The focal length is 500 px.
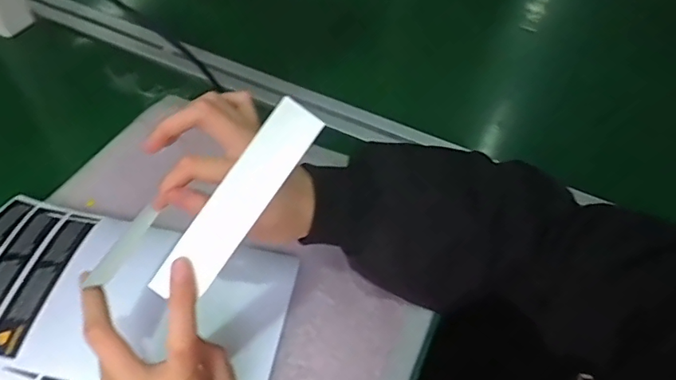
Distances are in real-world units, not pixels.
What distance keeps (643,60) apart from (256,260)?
3.490 ft

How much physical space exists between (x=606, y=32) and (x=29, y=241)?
112.8 centimetres

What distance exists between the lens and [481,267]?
36.0 cm

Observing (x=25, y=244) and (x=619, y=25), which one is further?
(x=619, y=25)

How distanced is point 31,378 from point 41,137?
0.453 meters

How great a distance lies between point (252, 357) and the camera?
0.352 m

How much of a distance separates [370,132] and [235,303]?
23.6cm

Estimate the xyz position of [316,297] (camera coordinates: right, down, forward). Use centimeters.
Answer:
(-1.6, 8.3, 38.5)

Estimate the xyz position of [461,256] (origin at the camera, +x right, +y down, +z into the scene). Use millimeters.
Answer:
(89, 48, 362)

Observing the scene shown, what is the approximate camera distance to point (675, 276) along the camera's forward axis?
0.288m

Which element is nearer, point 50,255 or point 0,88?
point 50,255

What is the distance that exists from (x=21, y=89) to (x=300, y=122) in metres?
0.563

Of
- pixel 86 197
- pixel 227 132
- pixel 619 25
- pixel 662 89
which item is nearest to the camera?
pixel 227 132

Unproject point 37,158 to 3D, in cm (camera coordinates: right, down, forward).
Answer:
(-41.7, -4.4, 69.5)

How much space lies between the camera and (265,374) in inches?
13.66

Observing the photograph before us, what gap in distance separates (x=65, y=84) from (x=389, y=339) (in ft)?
1.831

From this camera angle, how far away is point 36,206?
1.358 ft

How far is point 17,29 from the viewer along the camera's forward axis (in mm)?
574

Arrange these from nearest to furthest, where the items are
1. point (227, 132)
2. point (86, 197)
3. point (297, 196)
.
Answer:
point (227, 132) → point (297, 196) → point (86, 197)

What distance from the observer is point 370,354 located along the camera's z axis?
1.192 feet

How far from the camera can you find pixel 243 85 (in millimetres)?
551

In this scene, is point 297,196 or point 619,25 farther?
point 619,25

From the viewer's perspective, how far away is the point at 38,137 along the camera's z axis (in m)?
0.685
